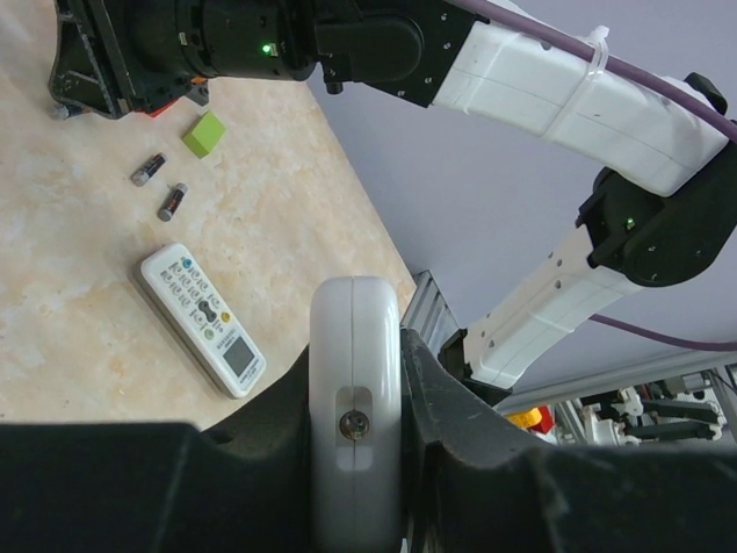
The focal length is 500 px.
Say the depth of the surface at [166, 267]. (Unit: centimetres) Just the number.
37.8
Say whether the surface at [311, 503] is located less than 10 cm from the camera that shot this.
Yes.
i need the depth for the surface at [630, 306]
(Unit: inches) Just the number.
32.3
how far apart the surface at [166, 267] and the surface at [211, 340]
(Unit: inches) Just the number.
2.6
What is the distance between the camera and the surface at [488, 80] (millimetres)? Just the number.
286
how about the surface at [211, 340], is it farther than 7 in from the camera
Yes.
